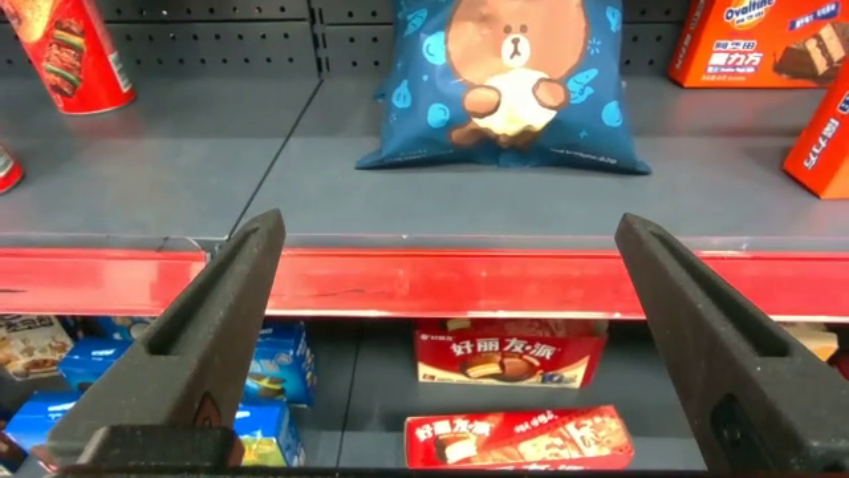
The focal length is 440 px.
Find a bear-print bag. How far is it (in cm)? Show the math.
Position in the image: (502, 86)
Opposite edges: (385, 82), (621, 86)
Size in the image = √((621 - 385)² + (86 - 82)²) = 236 px
Real size ≈ 16.3 cm
Distance from the camera = focal length · real size / size in the image = 440 · 16.3 / 236 = 30.4 cm
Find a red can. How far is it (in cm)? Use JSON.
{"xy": [60, 27], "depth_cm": 36.1}
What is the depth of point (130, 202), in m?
0.295
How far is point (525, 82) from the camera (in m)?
0.298
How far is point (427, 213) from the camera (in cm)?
27.9
